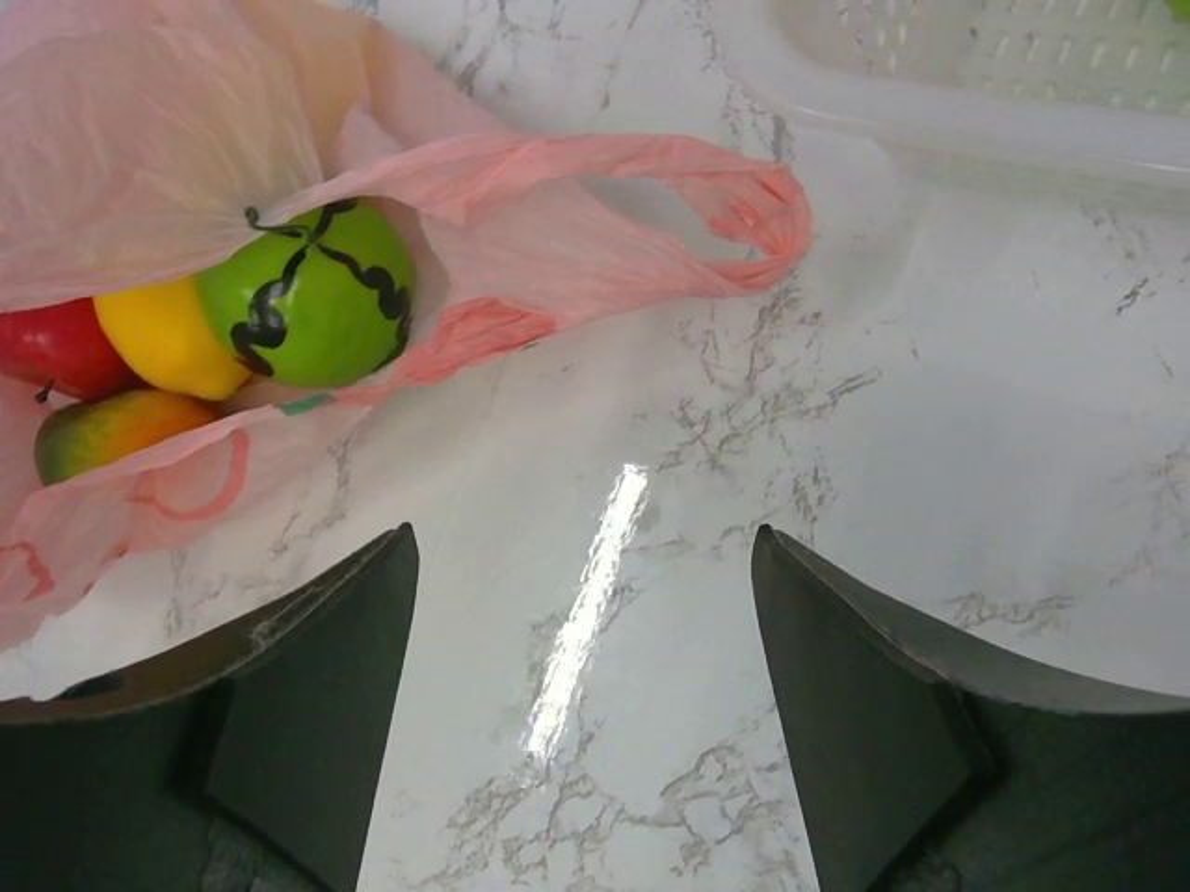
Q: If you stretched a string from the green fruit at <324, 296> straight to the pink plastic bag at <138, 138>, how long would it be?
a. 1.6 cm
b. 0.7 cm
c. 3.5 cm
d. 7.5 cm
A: d
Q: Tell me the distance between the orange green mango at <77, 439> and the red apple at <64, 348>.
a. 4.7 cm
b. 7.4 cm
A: a
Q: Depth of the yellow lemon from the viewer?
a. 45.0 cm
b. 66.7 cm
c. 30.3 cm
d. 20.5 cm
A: c
